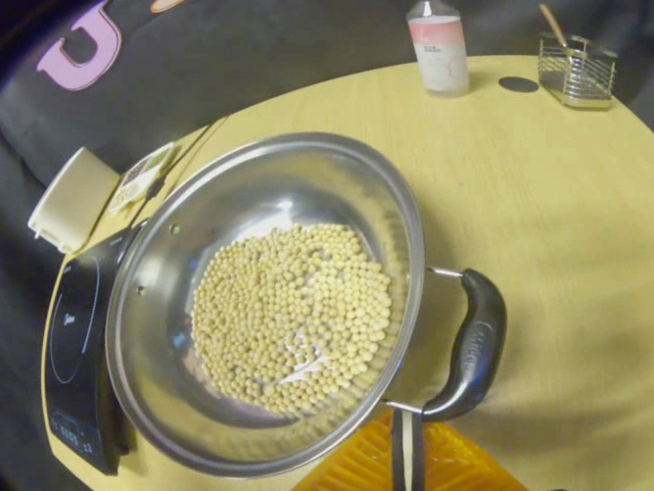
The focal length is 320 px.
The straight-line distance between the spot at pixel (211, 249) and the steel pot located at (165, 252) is 0.05m.
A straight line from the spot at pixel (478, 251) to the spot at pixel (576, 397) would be 0.14m long.
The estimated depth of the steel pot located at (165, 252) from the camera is 0.29m.
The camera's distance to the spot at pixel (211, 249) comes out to 0.30m.
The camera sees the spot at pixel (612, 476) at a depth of 0.08m.
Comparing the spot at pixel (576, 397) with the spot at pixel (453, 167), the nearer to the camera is the spot at pixel (576, 397).
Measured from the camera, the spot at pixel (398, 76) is 0.44m away.
